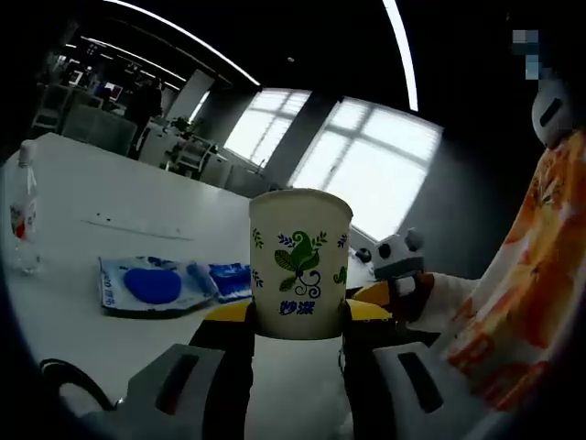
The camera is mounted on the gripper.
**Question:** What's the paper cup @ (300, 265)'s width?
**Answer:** roughly 5.4 cm

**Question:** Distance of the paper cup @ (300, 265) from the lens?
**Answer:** roughly 9.3 cm

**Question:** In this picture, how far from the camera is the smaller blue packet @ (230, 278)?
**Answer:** roughly 37.5 cm

